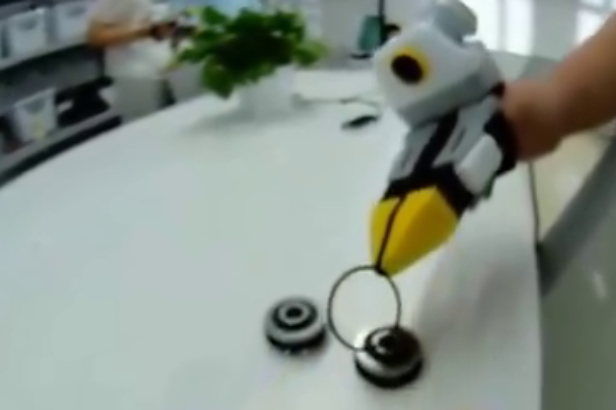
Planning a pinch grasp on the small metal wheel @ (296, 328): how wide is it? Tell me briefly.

Probably around 1.5 inches.

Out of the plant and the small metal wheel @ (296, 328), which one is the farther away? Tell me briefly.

I'd go with the plant.

